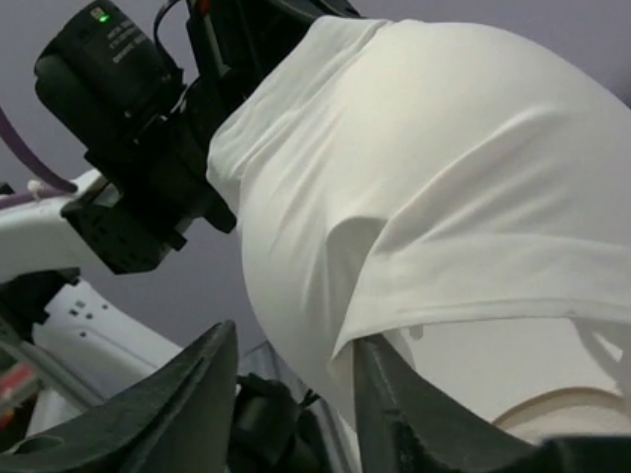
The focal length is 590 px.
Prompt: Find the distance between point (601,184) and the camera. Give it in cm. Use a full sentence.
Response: Point (601,184) has a depth from the camera of 13.6 cm.

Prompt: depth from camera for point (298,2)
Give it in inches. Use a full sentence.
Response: The range from the camera to point (298,2) is 9.6 in.

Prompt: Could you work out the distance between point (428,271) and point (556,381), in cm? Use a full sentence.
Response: As the crow flies, point (428,271) to point (556,381) is 49.3 cm.

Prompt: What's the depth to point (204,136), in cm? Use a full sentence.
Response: Point (204,136) appears at a camera distance of 28.2 cm.

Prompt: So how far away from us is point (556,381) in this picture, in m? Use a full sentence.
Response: Point (556,381) lies at roughly 0.562 m from the camera.

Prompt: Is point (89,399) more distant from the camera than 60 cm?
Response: yes

